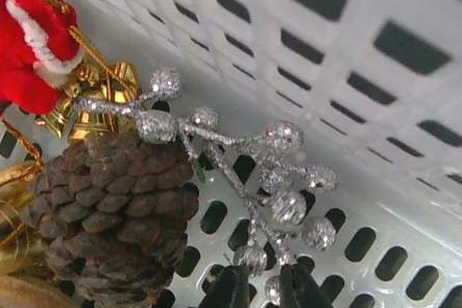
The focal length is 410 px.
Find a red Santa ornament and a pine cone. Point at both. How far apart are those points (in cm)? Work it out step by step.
Red Santa ornament: pixel (5, 51), depth: about 10.4 cm
Pine cone: pixel (110, 210), depth: about 8.5 cm
Difference in the image plane: about 5.1 cm
Depth difference = 10.4 - 8.5 = 1.9 cm
Total distance = sqrt(difference in the image plane^2 + depth difference^2) = sqrt(5.1^2 + 1.9^2) = 5.4 cm
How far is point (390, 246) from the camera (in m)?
0.11
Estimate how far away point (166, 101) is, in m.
0.11
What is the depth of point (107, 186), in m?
0.09
